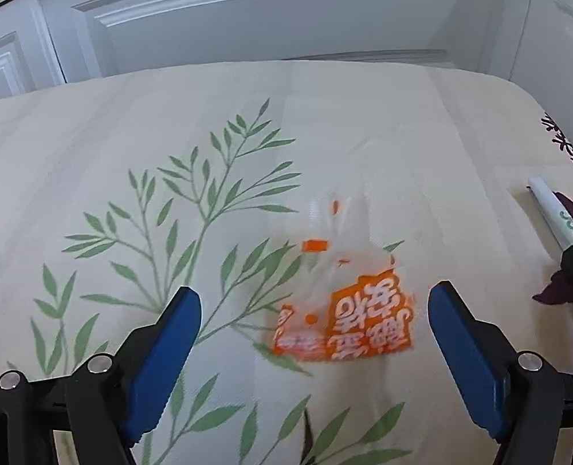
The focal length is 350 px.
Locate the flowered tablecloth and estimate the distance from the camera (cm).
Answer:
(78, 158), 22.1 cm

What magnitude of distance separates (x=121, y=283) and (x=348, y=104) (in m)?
0.193

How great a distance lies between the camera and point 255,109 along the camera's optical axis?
0.243 m

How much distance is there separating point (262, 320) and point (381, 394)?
56 millimetres

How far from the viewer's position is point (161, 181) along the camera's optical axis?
199 millimetres

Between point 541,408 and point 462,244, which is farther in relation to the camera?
point 462,244

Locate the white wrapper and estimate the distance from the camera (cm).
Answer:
(559, 219), 14.8 cm

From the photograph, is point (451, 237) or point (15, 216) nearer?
point (451, 237)

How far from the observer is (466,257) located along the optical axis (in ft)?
0.505

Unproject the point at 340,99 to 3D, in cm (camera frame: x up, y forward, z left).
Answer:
(9.9, 24.7, -3.9)

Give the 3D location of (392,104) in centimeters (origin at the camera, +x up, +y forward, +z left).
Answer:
(9.5, 24.0, -7.9)

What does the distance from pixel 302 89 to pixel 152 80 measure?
146mm

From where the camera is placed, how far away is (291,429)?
0.114 m

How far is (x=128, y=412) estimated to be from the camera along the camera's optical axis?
6.8cm

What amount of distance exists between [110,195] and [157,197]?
0.113ft

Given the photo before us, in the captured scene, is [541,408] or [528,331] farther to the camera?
[528,331]

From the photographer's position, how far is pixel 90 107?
0.884ft

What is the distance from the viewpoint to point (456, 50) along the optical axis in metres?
0.561

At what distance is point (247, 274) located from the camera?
157mm
